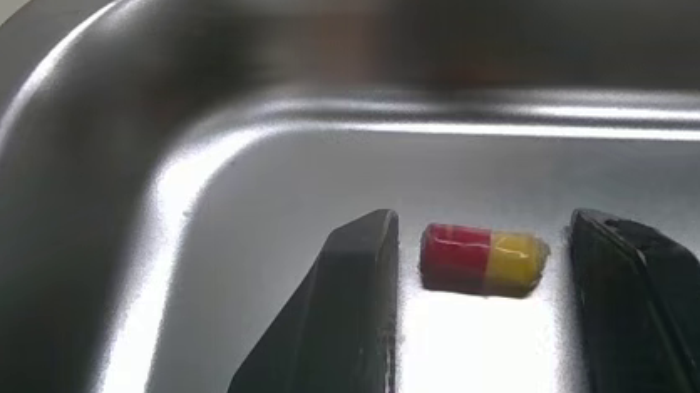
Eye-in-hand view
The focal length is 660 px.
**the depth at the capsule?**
9.9 cm

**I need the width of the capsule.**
1.0 cm

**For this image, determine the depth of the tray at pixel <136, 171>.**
10.7 cm

